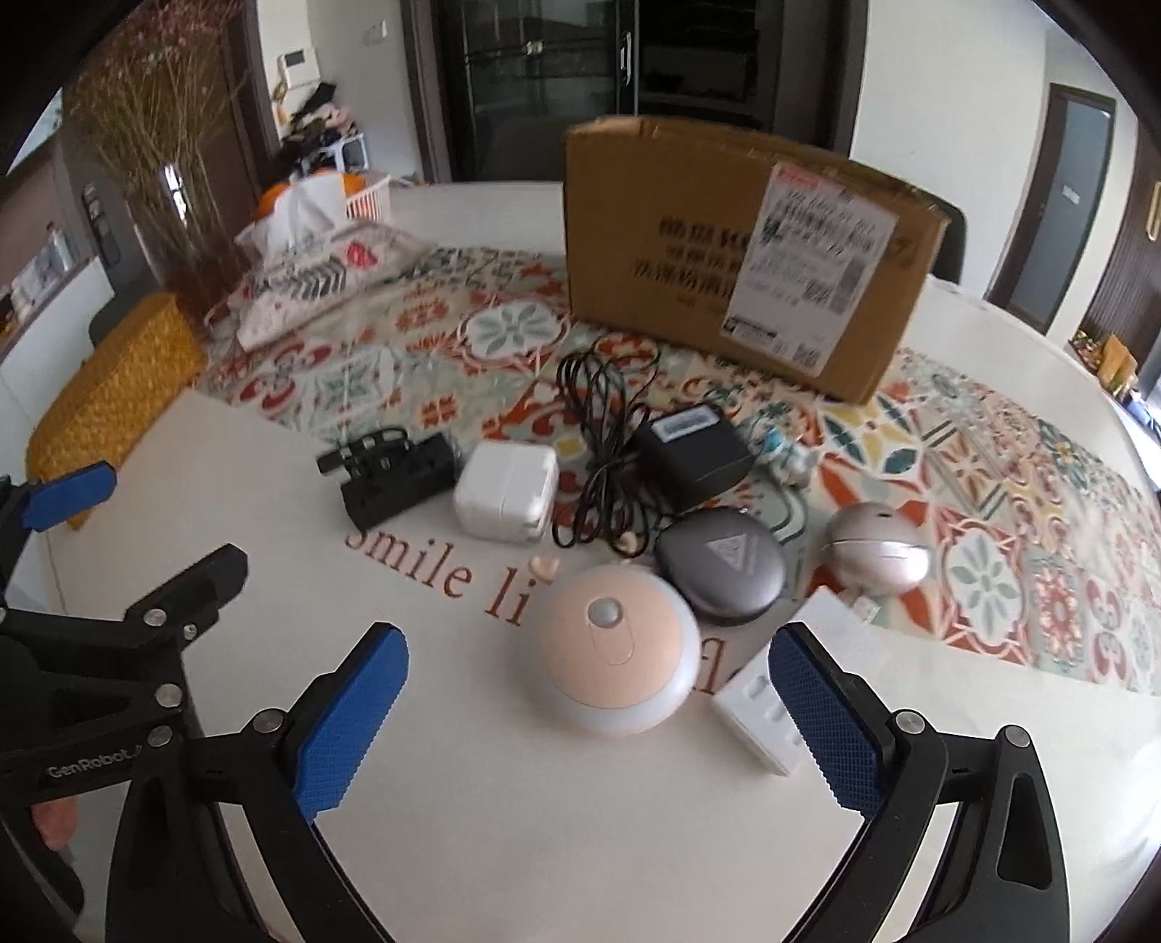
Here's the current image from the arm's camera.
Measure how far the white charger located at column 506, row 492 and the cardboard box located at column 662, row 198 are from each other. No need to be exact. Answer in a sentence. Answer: I'd say 190 mm.
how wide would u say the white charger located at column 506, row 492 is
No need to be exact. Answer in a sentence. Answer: I'd estimate 47 mm.
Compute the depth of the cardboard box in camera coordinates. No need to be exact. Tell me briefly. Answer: 215 mm or so.
